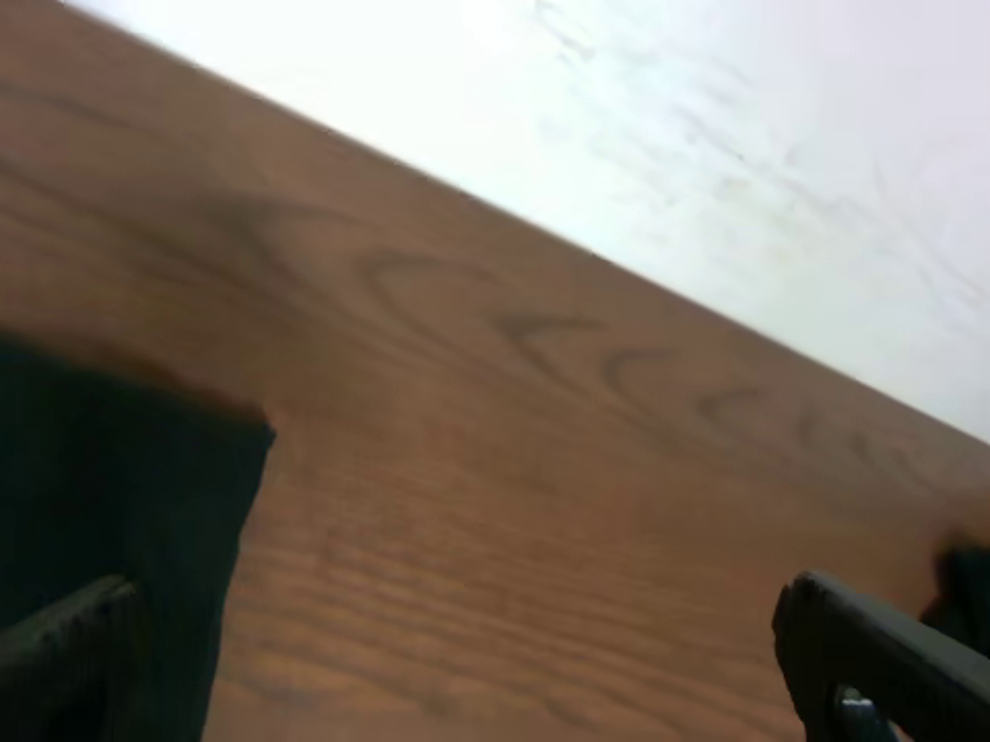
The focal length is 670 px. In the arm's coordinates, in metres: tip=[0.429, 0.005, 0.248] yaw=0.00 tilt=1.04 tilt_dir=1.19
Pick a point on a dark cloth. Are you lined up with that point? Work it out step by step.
Dark cloth: pixel (27, 477)
Spot straight below the gripper: (146, 674)
Offset right in the image: about -0.064 m
Offset up in the image: about 0.071 m
Image right, in the arm's axes = (cos(yaw), sin(yaw)) = (cos(0.00), sin(0.00)) = (1.000, 0.000)
Image up, in the arm's axes = (-sin(yaw), cos(yaw)) = (0.000, 1.000)
Move = offset right * image right + offset up * image up = -0.064 * (1.000, 0.000) + 0.071 * (0.000, 1.000) = (-0.064, 0.071) m
New position = tip + move = (0.429, 0.005) + (-0.064, 0.071) = (0.365, 0.076) m
Length of the move = sqrt((-0.064)^2 + 0.071^2) = 0.096 m
Lined up (within 0.02 m)? 0.096 >= 0.02, so no
